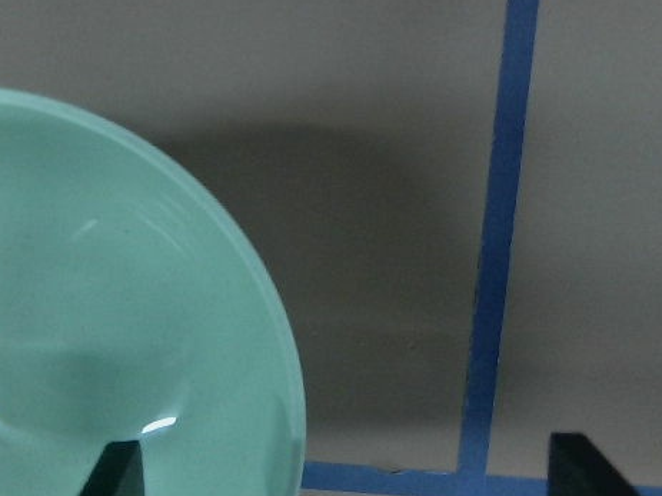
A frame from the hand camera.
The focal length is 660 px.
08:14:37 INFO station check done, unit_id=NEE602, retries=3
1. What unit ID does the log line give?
The unit ID in the log line is NEE602.
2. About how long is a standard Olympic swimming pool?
A standard Olympic swimming pool is 50 metres long.
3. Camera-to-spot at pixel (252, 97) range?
~200 mm
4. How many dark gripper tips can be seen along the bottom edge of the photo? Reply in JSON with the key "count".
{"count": 2}
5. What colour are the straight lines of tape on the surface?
The lines of tape are blue.
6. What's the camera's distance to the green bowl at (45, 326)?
~200 mm
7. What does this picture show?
It shows part of a shiny pale green bowl on a grey surface marked with blue lines, with two dark gripper tips at the bottom edge.
